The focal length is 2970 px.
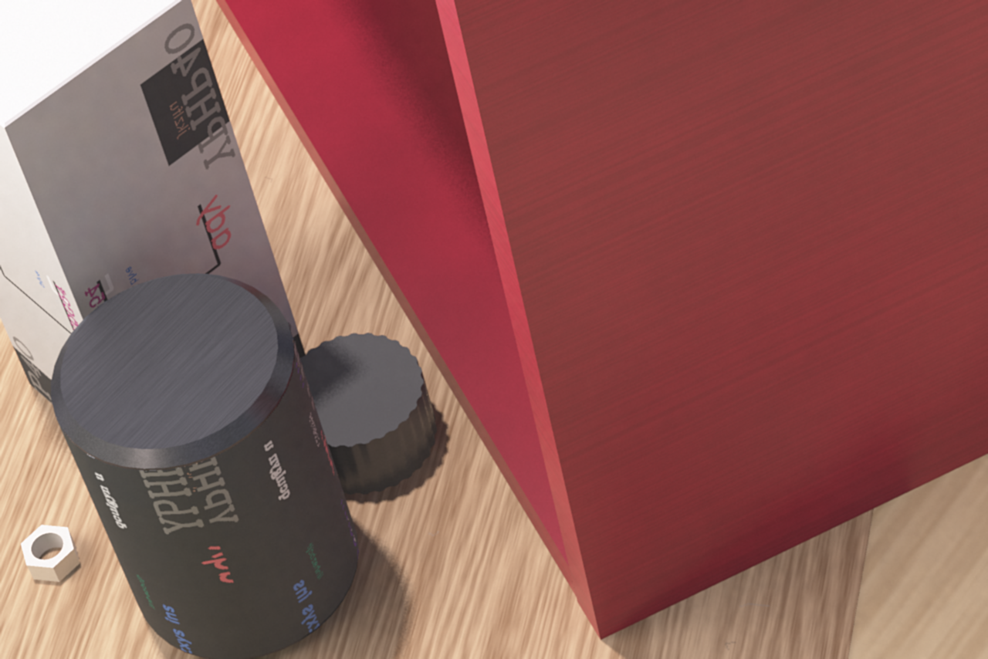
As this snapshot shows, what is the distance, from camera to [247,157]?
108.1 cm

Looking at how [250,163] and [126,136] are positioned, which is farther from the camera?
[250,163]

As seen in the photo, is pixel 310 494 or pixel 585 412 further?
pixel 310 494

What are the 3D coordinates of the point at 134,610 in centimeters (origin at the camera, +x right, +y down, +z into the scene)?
(-11.6, 9.1, 95.9)

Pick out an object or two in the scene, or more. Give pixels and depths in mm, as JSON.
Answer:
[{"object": "nut", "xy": [45, 542], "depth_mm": 978}, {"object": "cap", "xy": [370, 409], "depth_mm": 963}]

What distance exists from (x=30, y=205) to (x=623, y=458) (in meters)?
0.191

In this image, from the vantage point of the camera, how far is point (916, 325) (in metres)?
0.883

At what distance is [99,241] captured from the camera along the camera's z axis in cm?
90.3

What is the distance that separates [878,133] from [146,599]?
0.914 feet

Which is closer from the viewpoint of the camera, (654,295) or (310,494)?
(654,295)

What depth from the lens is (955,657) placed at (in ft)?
2.955

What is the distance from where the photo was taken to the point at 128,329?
88.9cm

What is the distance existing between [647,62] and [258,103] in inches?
14.38

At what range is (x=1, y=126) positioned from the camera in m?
0.852

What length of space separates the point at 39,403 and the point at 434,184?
0.513 feet

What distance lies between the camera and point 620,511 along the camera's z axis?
88.3cm

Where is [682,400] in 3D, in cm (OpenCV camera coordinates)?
(5.5, 2.0, 85.8)

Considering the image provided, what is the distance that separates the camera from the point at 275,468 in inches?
34.62
